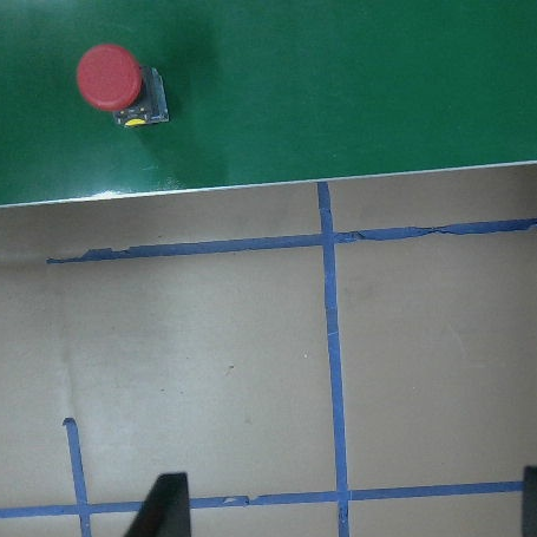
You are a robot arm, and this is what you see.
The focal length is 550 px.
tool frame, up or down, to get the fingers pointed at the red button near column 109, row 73 Move up.
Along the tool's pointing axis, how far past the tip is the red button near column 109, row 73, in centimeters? Around 20.0 centimeters forward.
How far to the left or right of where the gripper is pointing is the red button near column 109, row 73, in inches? It comes to 5.5 inches to the left.
